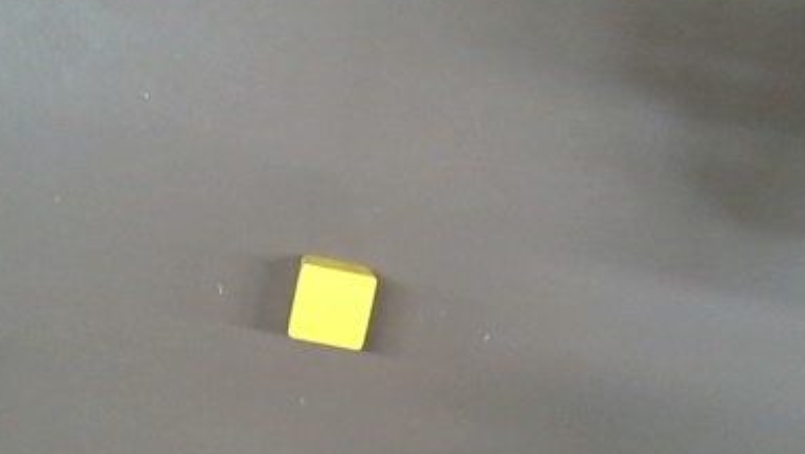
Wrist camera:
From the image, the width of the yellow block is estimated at 4.9 cm.
